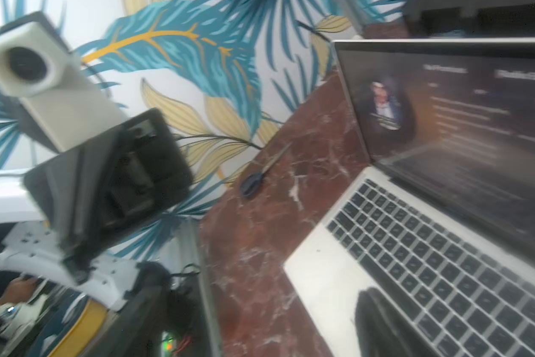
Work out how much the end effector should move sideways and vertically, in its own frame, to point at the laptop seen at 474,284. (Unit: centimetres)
It's 21.9 cm to the right and 16.5 cm down in the gripper's frame.

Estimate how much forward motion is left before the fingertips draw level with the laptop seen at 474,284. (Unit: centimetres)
13.7 cm from the fingertips.

